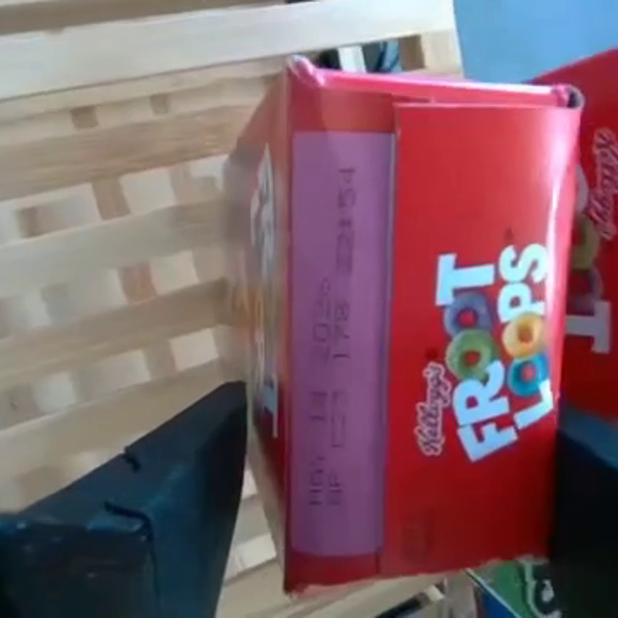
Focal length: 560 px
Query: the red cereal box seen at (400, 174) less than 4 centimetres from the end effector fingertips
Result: no
